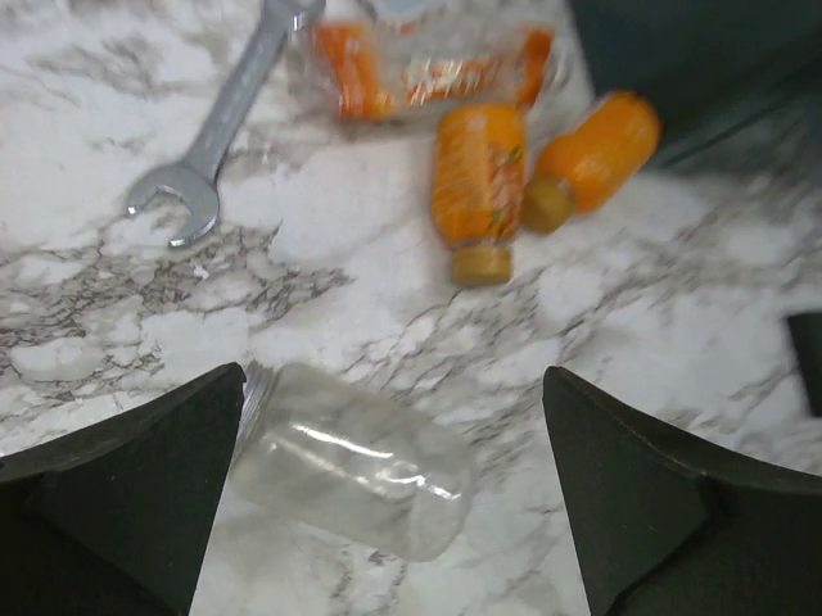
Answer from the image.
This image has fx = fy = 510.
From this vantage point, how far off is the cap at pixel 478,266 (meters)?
0.320 metres
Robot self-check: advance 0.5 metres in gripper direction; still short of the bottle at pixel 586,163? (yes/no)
no
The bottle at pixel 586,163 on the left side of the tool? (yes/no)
no
